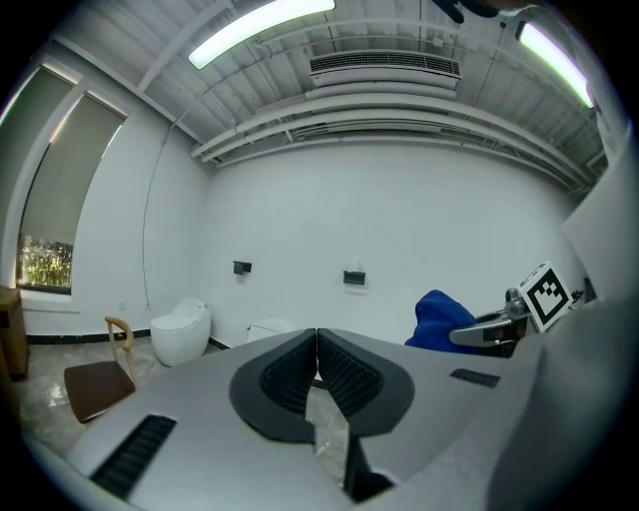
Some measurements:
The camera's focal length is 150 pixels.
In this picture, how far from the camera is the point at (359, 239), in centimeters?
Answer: about 123.0 cm
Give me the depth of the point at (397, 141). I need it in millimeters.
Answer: about 1263 mm
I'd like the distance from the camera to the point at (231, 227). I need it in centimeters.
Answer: about 162.2 cm
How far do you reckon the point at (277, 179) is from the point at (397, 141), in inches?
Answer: about 54.8 in
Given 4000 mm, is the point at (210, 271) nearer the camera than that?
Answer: yep
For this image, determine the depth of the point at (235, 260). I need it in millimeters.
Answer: about 1441 mm
